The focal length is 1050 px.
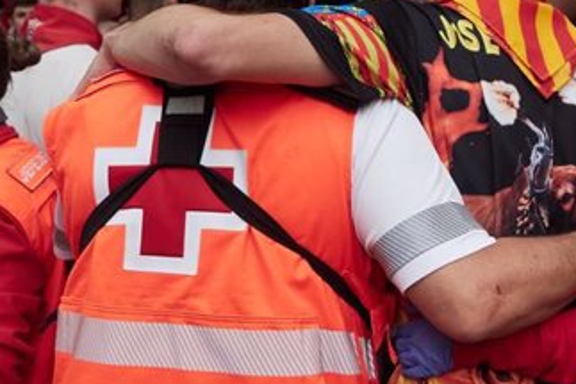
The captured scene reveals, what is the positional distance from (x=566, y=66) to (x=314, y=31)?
1.92 ft

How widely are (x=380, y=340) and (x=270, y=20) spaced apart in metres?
0.69

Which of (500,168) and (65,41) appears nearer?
(500,168)

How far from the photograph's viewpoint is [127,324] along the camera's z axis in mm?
1967

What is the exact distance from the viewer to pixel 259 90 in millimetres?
1964

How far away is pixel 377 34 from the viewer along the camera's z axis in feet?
6.63

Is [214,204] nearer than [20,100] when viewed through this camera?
Yes

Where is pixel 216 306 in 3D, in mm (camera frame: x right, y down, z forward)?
(-128, 207, 1911)

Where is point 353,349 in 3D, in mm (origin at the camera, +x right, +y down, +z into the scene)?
(124, 295, 1965)

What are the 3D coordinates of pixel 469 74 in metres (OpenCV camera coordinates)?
(0.37, -0.24, 2.09)

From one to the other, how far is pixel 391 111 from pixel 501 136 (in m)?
0.27

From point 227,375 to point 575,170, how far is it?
835 millimetres

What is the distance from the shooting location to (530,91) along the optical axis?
6.89 feet

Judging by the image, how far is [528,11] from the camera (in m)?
2.22

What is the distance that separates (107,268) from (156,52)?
0.41 metres

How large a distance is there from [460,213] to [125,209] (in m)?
0.62

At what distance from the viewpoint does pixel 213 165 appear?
1.94 metres

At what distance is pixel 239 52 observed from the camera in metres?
1.84

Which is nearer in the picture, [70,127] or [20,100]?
[70,127]

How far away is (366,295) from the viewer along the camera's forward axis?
202 centimetres

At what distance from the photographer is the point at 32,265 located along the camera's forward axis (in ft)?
7.98
